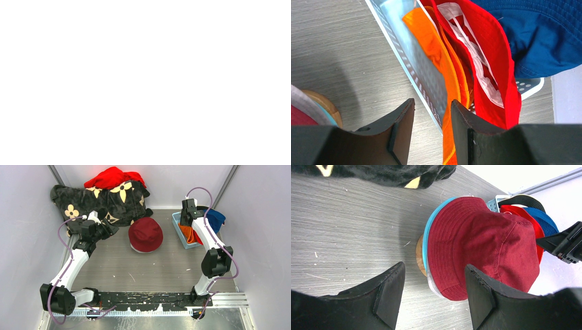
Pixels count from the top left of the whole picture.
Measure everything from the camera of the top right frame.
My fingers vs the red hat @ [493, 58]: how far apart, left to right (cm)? Right by 8.1 centimeters.
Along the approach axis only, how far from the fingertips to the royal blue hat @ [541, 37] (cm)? ~10.7 centimeters.
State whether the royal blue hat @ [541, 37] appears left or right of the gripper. Right.
